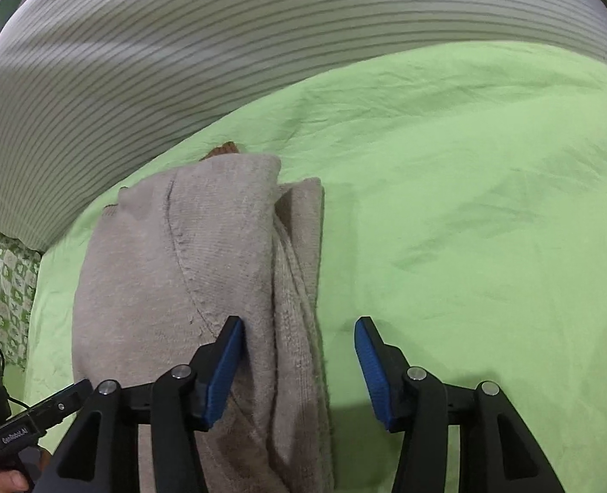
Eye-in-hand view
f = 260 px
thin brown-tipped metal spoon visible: No
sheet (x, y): (473,213)
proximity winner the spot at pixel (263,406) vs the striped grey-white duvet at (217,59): The spot at pixel (263,406)
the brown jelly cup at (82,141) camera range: Can't see any brown jelly cup
